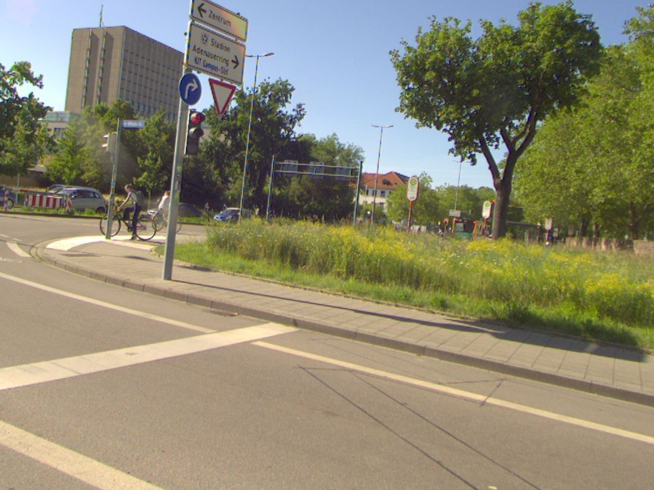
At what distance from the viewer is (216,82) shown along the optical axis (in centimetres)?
1213

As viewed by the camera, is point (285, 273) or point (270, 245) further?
point (270, 245)

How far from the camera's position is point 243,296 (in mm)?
11134

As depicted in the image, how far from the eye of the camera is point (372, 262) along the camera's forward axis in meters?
14.3

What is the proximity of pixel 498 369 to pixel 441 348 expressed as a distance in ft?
2.62

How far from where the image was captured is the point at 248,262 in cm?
1473

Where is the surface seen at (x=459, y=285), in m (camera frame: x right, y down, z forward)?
(2.69, 0.80, 13.79)

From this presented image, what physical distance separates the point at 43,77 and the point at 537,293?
5040 cm

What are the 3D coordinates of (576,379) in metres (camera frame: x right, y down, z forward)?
(2.98, 1.56, 8.29)

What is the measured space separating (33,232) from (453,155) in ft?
53.8

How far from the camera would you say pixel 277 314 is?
32.7 feet

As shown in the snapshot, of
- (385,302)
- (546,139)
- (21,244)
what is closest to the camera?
(385,302)

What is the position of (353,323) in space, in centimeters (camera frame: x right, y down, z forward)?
(38, 116, 1005)

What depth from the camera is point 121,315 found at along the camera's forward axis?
846 centimetres

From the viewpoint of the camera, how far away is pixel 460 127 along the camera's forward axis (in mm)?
25907

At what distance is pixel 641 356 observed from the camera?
10.4 metres

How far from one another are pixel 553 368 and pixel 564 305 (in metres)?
3.63

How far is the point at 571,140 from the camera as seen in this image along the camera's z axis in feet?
166

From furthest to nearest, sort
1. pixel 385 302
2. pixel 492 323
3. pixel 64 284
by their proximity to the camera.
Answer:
pixel 385 302, pixel 492 323, pixel 64 284

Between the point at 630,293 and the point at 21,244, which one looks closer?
the point at 630,293

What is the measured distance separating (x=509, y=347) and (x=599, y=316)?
3.25 meters

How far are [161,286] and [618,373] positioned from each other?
23.2ft

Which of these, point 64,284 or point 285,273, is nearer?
point 64,284
